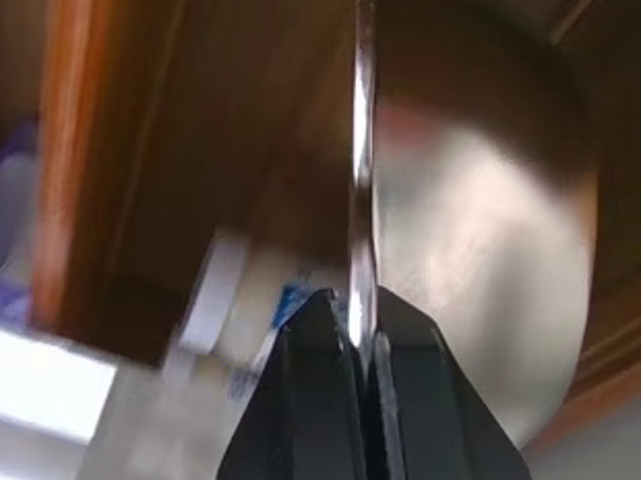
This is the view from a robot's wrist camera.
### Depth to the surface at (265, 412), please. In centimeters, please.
8.4 centimeters.

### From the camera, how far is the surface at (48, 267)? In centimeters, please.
25.3 centimeters.

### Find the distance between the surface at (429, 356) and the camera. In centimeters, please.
8.8 centimeters.

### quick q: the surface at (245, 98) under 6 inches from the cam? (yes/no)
No.

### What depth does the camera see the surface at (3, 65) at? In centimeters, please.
42.1 centimeters.

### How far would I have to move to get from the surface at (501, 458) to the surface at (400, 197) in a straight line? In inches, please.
1.8 inches.

